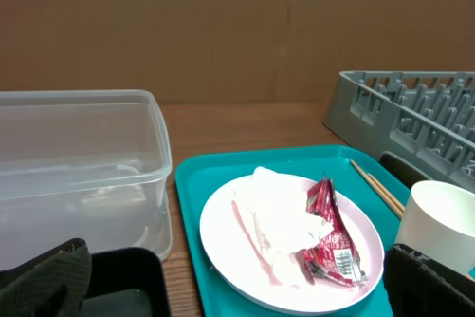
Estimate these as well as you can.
How far is the small round pale pink plate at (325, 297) from the tool's pointing line, up or down, in the wrist camera image?
Answer: Down 16.3 centimeters
How far do I shift left or right to line up with the teal plastic serving tray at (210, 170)?
Answer: Left 4.0 centimeters
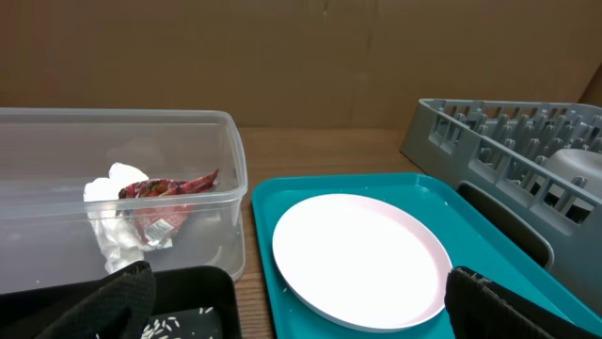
How far do I shift left or right to line up with the large round white plate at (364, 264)?
Answer: Right 6.6 centimeters
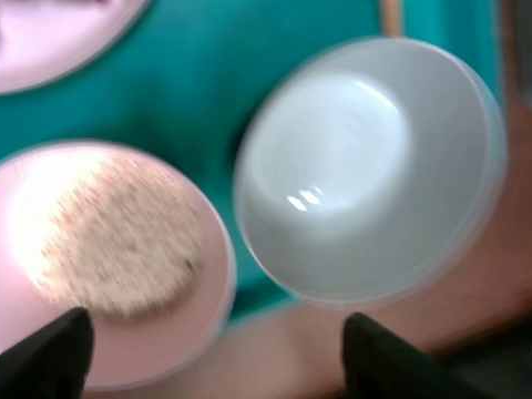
How far do I shift left or right to line up with the teal plastic serving tray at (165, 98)?
Answer: Left 2.6 centimeters
